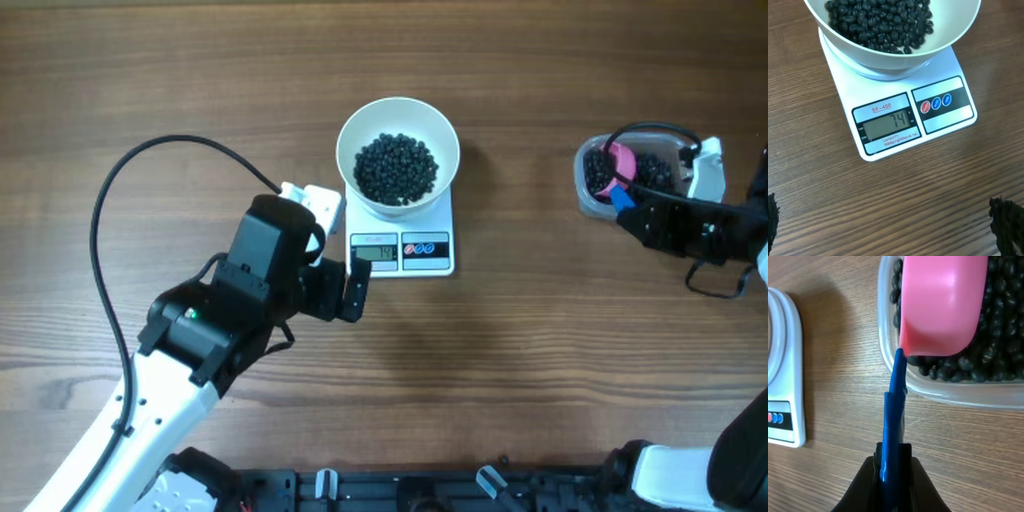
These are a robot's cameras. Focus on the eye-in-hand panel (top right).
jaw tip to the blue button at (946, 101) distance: 20.4 centimeters
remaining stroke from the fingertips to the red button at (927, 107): 18.4 centimeters
